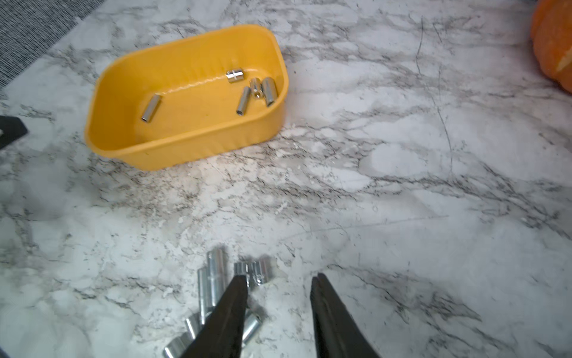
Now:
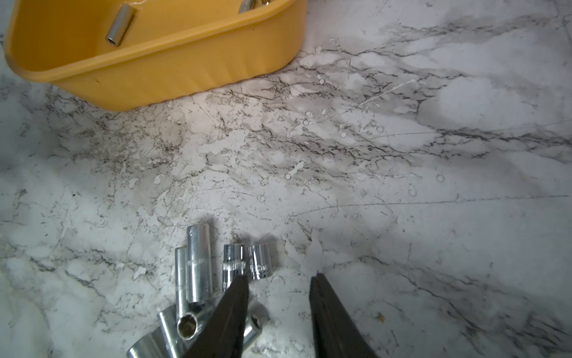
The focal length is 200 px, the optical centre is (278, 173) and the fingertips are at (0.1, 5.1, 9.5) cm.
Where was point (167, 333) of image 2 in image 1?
[192, 333]
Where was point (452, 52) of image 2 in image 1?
[377, 127]
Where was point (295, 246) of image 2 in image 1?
[284, 261]
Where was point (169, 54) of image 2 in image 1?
[198, 137]
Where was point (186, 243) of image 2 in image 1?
[206, 264]
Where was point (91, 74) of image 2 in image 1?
[145, 151]
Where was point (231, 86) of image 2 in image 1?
[234, 151]
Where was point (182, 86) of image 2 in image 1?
[201, 153]
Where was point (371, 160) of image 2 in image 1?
[331, 198]
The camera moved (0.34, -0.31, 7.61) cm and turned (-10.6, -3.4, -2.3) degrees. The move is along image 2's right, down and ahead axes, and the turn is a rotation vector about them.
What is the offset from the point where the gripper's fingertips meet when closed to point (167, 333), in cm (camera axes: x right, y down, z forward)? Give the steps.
Match in image 1: (192, 333)
Lens distortion: small
Corrected for the turn = (192, 333) rotated by (10.6, 3.4, 2.3) degrees = (210, 274)
Parallax in y = 274 - 333 = -59 px
Pixels from centre = 274 - 173 = 101 px
Depth = (focal length * move down - pixels from centre * move ahead) / parallax = (200 * (-0.31) - 101 * 7.61) / (-59) = (-62 - 768.61) / (-59) = -830.61 / (-59) = 14.1 cm
Right of the camera ~ -7.9 cm
Down from the camera ~ 10.5 cm
Offset = (right, down, depth) - fingertips = (-7.9, 10.5, 14.1) - (0.1, 5.1, 9.5) = (-8.0, 5.4, 4.6) cm
Is that point where the fingertips would close? no
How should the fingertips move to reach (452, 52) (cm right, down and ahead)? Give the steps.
Match in image 1: (377, 127)
Lens distortion: small
Corrected for the turn = (377, 127) rotated by (10.6, 3.4, 2.3) degrees = (402, 88)
Parallax in x = 402 - 452 = -50 px
Pixels from centre = 402 - 278 = 124 px
Depth = (focal length * move right - pixels from centre * move ahead) / parallax = (200 * 0.34 - 124 * 7.61) / (-50) = (68 - 943.64) / (-50) = -875.64 / (-50) = 17.5 cm
Right of the camera ~ 15.3 cm
Down from the camera ~ -9.9 cm
Offset = (right, down, depth) - fingertips = (15.3, -9.9, 17.5) - (0.1, 5.1, 9.5) = (15.2, -15.0, 8.0) cm
Is that point where the fingertips would close? no
